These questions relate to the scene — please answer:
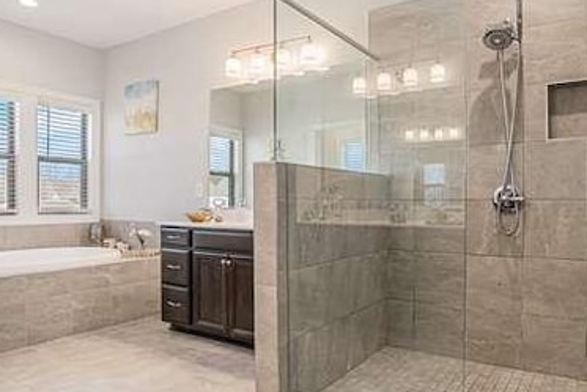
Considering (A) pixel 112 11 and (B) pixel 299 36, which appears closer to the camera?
(B) pixel 299 36

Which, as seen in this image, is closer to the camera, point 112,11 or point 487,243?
point 487,243

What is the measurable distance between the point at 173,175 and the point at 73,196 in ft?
4.28

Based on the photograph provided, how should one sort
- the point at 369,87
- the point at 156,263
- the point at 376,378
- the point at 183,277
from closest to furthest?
the point at 376,378, the point at 369,87, the point at 183,277, the point at 156,263

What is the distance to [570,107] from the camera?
2.43 meters

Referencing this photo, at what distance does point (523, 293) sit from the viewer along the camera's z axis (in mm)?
2528

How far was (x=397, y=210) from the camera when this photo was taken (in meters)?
2.71

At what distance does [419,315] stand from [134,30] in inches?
149

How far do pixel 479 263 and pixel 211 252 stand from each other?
1.86 meters

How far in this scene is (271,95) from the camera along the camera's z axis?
3.37 meters

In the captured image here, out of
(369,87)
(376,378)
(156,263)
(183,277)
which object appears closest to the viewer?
(376,378)

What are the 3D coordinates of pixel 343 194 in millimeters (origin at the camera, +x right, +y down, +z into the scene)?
(298, -8, 2535)

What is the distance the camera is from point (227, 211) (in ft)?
12.8

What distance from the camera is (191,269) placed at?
11.3ft

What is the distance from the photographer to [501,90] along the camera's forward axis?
258cm

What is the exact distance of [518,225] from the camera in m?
2.55

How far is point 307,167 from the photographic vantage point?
2369 mm

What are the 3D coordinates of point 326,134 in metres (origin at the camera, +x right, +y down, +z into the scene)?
(0.21, -0.36, 2.63)

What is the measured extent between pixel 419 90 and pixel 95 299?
9.74 ft

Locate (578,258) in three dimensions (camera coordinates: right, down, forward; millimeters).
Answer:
(1617, 357, 2371)

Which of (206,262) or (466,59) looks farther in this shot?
(206,262)

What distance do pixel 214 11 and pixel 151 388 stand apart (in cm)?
310

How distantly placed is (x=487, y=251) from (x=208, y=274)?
1954 millimetres
